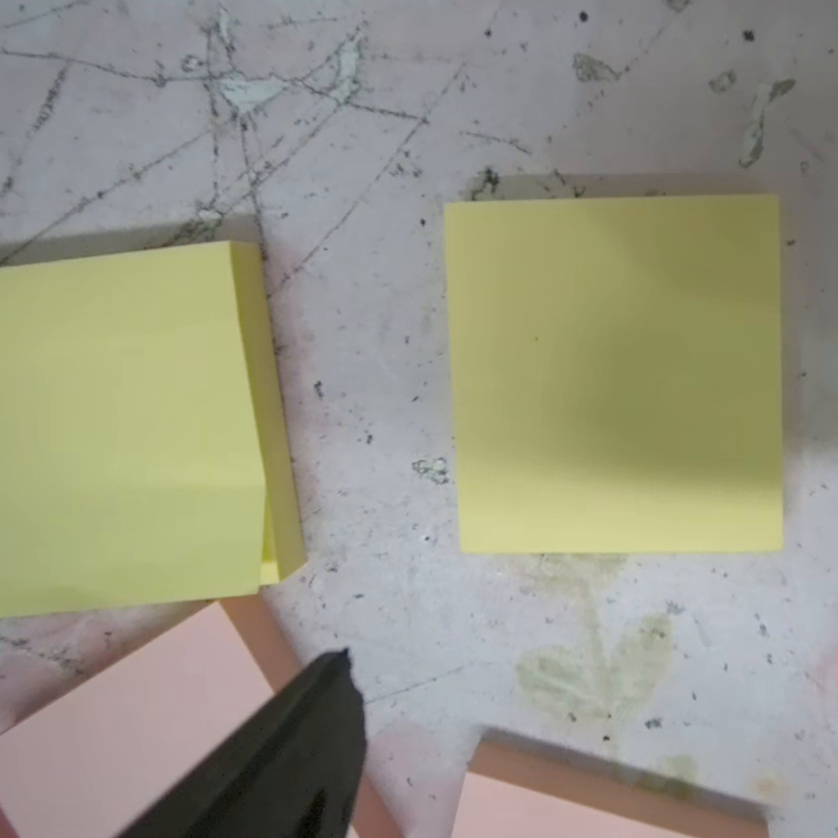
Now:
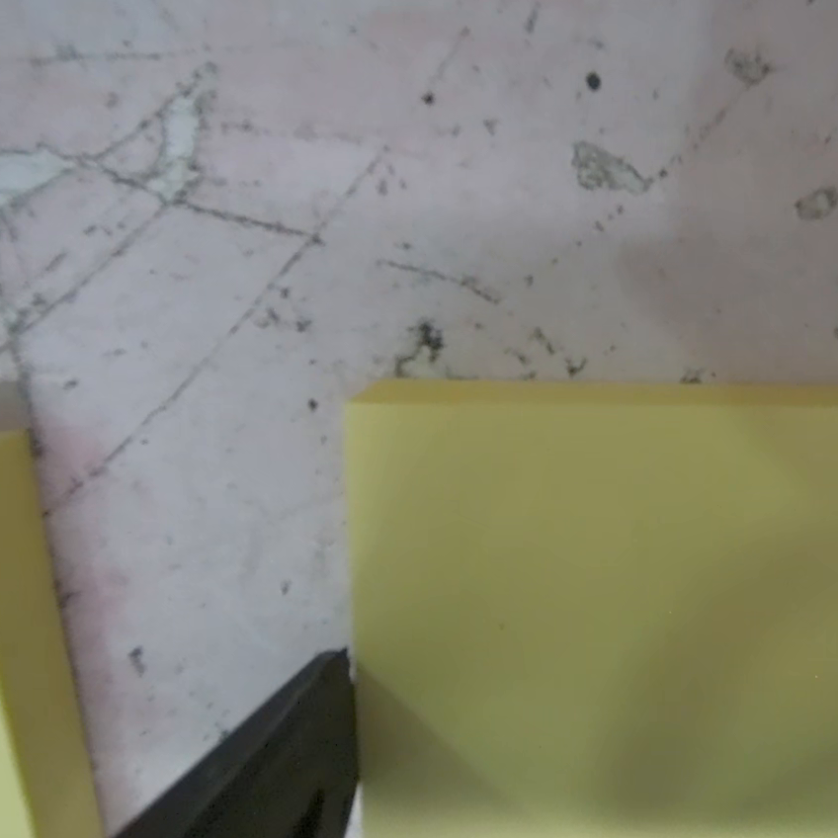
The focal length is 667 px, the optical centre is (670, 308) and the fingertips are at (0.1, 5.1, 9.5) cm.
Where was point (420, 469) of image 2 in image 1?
[488, 241]
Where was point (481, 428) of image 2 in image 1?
[522, 214]
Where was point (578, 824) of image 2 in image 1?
[578, 476]
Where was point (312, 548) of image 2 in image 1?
[422, 314]
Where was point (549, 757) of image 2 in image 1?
[567, 420]
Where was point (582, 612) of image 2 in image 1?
[584, 325]
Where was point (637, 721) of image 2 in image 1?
[620, 396]
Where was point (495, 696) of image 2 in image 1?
[530, 388]
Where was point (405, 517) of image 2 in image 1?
[480, 270]
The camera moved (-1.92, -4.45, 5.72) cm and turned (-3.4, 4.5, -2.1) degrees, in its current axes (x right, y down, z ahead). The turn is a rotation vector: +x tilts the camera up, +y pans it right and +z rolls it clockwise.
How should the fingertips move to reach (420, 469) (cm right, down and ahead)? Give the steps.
Same point in image 1: (488, 241)
Lens distortion: small
Without the rotation = (488, 241) rotated by (3.4, -4.5, 2.1) degrees = (432, 191)
Disparity in y = 191 − 469 = -278 px
Pixels from centre = 191 − 308 = -117 px
Depth = (focal length × move down − pixels from centre × move ahead) ÷ disparity = (667 × (-4.45) − (-117) × 5.72) ÷ (-278) = (-2968.15 − (-669.24)) ÷ (-278) = -2298.91 ÷ (-278) = 8.3 cm
Right of the camera = (x − centre x) × depth ÷ focal length = (420 − 670) × 8.3 ÷ 667 = -3.1 cm
Down from the camera = (y − centre y) × depth ÷ focal length = (469 − 308) × 8.3 ÷ 667 = 2.0 cm
Offset = (right, down, depth) − fingertips = (-3.1, 2.0, 8.3) − (0.1, 5.1, 9.5) = (-3.2, -3.1, -1.2) cm
Between the fingers? no
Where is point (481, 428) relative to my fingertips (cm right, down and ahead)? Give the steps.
Same point in image 1: (522, 214)
Lens distortion: small
Without the rotation = (522, 214) rotated by (3.4, -4.5, 2.1) degrees = (468, 164)
Disparity in y = 164 − 428 = -264 px
Pixels from centre = 164 − 308 = -144 px
Depth = (focal length × move down − pixels from centre × move ahead) ÷ disparity = (667 × (-4.45) − (-144) × 5.72) ÷ (-264) = (-2968.15 − (-823.68)) ÷ (-264) = -2144.47 ÷ (-264) = 8.1 cm
Right of the camera = (x − centre x) × depth ÷ focal length = (481 − 670) × 8.1 ÷ 667 = -2.3 cm
Down from the camera = (y − centre y) × depth ÷ focal length = (428 − 308) × 8.1 ÷ 667 = 1.5 cm
Offset = (right, down, depth) − fingertips = (-2.3, 1.5, 8.1) − (0.1, 5.1, 9.5) = (-2.4, -3.6, -1.4) cm
Between the fingers? no
